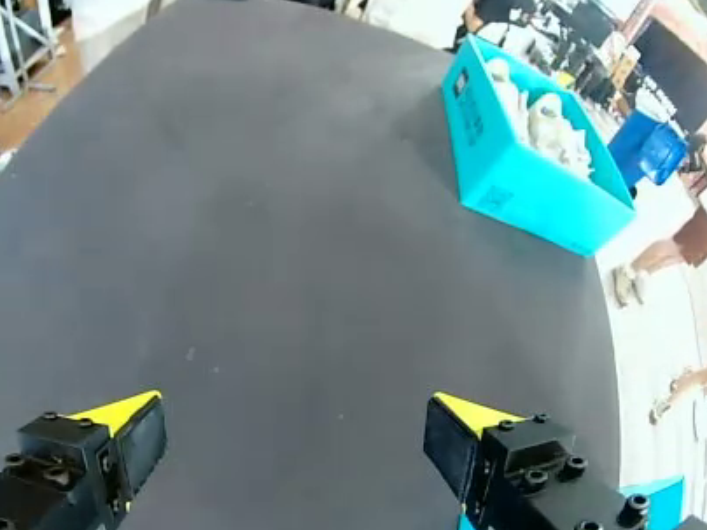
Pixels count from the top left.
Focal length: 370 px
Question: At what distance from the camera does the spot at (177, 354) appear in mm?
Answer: 304

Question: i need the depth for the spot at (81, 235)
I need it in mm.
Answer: 320

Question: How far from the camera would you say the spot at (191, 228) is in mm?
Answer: 371

